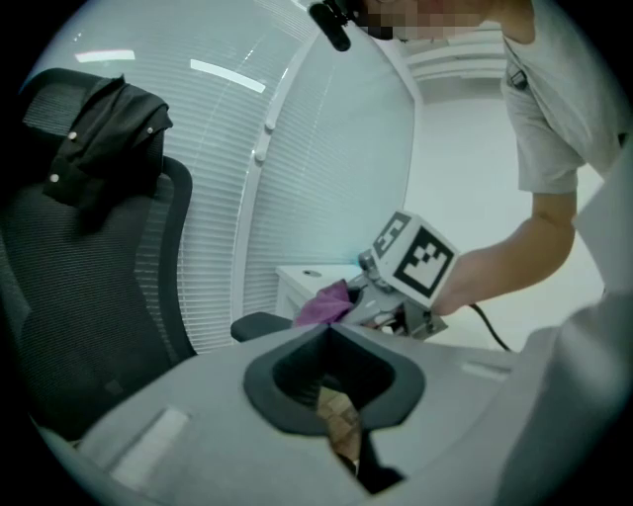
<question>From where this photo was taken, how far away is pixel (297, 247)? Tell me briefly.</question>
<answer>It's 580 mm away.</answer>
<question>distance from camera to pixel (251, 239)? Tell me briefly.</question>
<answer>It's about 459 mm away.</answer>
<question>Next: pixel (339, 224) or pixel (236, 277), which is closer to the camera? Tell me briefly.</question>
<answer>The closer one is pixel (236, 277).</answer>
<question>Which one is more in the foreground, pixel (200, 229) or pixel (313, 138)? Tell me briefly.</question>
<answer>It's pixel (200, 229).</answer>
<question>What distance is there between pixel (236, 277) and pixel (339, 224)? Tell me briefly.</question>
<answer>It's about 492 mm.</answer>
